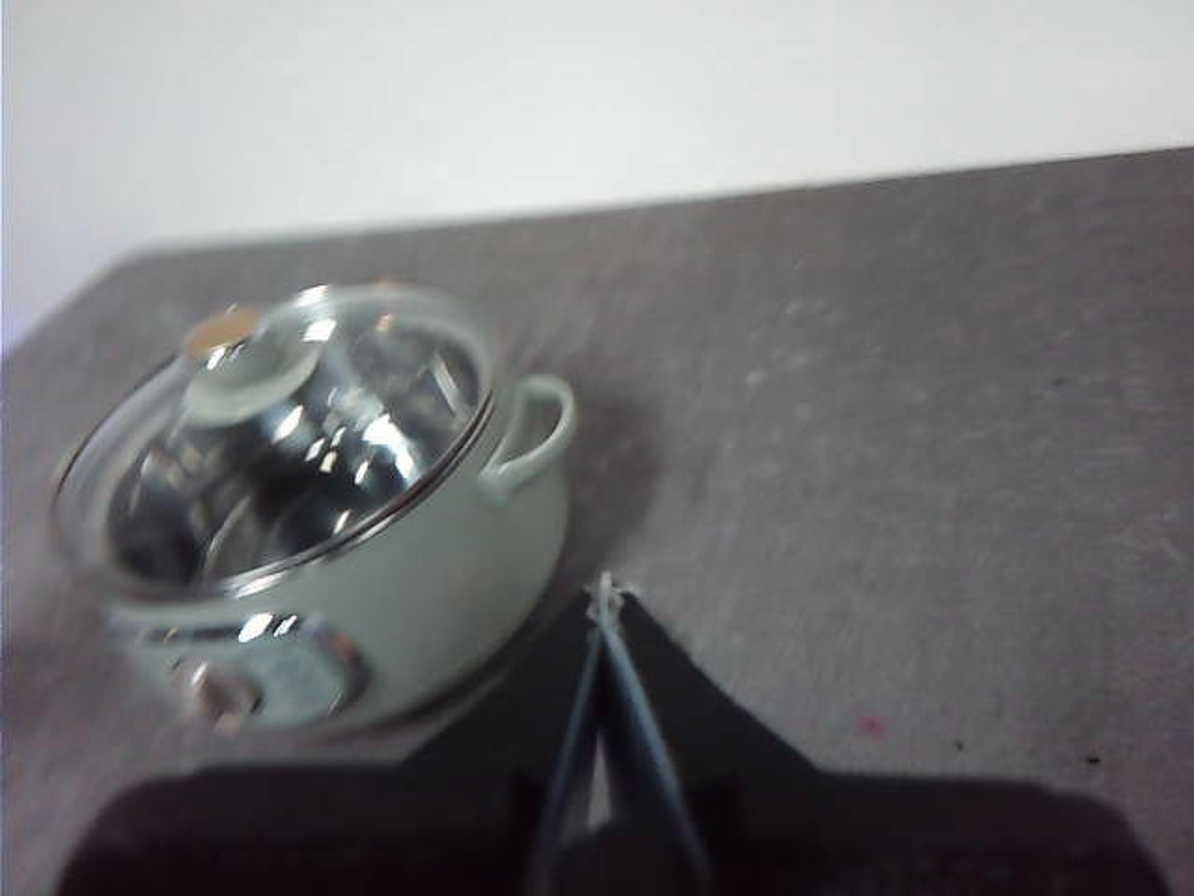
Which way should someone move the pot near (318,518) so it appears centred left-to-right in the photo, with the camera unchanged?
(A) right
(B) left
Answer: (A)
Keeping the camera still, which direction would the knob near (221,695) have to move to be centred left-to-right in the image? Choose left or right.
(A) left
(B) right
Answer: (B)
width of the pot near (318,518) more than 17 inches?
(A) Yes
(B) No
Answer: (B)
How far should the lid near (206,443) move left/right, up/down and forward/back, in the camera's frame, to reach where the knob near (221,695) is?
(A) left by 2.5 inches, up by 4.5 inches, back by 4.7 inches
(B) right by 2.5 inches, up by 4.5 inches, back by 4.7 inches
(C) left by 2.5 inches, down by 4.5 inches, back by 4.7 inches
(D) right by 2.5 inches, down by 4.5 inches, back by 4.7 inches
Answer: (D)
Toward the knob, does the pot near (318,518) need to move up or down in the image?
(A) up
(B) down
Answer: (B)
